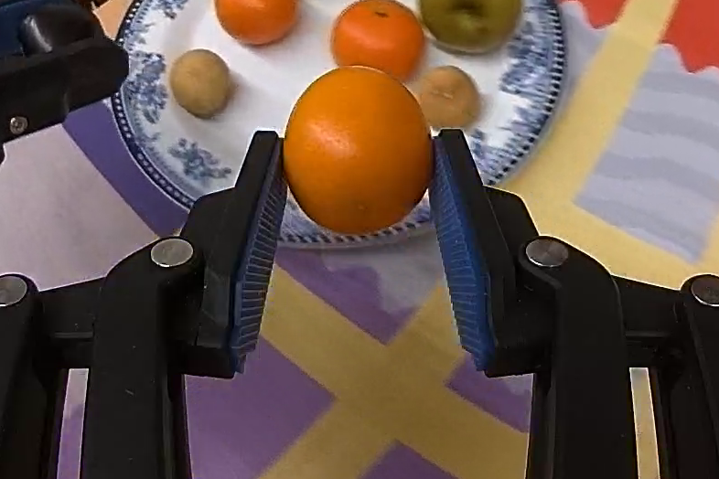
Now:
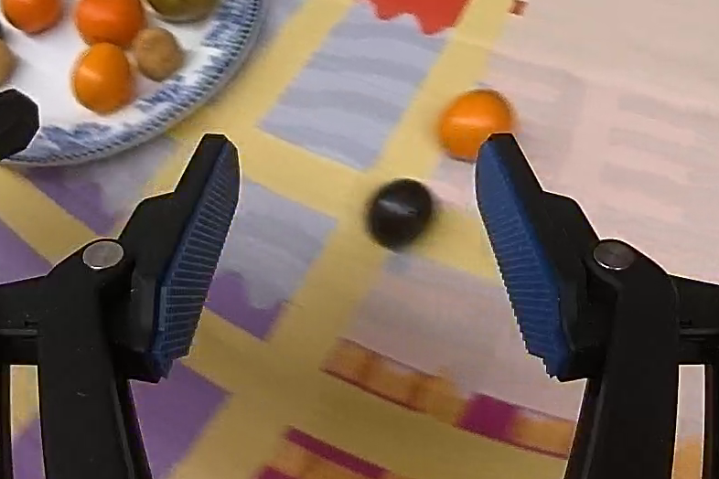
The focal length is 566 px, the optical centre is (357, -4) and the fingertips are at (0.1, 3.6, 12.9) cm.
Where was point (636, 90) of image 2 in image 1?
out of view
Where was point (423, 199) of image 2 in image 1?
out of view
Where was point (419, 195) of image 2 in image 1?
out of view
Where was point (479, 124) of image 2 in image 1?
out of view
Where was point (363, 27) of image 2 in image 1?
[671, 79]
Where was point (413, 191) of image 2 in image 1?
out of view
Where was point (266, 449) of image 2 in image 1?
out of view
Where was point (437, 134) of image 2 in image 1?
out of view
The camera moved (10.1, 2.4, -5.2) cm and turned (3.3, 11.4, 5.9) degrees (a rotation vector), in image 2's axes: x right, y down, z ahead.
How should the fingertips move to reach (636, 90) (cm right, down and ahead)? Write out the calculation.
Same point in image 1: out of view, so can't triangulate
Estimated depth ≈ 27.0 cm
Right of the camera ≈ 14.7 cm
Down from the camera ≈ 5.0 cm
From the fingertips = (right, down, depth) - fingertips = (14.7, 5.0, 27.0) - (0.1, 3.6, 12.9) = (14.6, 1.4, 14.1) cm
If I closed now, would that point be between the fingertips? no
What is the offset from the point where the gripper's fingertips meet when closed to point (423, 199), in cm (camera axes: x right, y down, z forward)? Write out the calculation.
Same point in image 1: out of view, so can't triangulate
Estimated depth ≈ 20.8 cm
Right of the camera ≈ 2.5 cm
Down from the camera ≈ 7.9 cm
From the fingertips = (right, down, depth) - fingertips = (2.5, 7.9, 20.8) - (0.1, 3.6, 12.9) = (2.4, 4.3, 7.9) cm
If I closed now, would that point be between the fingertips? no
